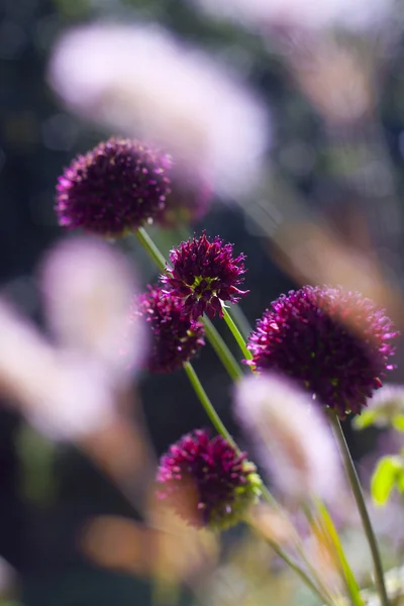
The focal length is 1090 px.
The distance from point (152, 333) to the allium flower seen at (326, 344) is 46 mm.
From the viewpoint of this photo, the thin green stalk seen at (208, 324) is 244 mm away.
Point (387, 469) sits 259 mm from the camera.
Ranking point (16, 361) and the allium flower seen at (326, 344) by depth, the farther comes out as point (16, 361).
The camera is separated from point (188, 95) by 291 mm.
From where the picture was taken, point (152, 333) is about 239 mm away.
